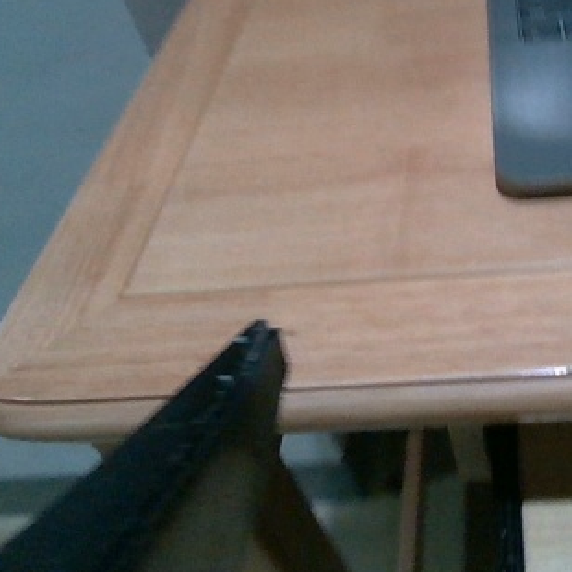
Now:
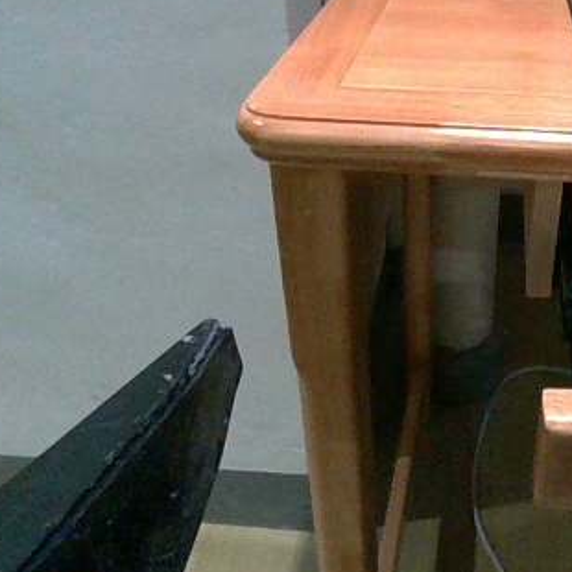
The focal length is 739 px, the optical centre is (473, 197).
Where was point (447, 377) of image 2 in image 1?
hidden
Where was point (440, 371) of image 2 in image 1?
hidden
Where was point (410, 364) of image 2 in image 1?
hidden
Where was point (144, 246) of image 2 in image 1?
hidden
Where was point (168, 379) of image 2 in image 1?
on the gripper
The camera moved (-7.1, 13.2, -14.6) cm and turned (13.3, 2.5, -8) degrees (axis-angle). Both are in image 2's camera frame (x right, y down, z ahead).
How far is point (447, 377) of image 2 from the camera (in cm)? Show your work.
Same point in image 1: hidden, so can't triangulate
Estimated depth ≈ 114.8 cm
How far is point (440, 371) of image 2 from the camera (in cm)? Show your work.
Same point in image 1: hidden, so can't triangulate
Estimated depth ≈ 114.7 cm
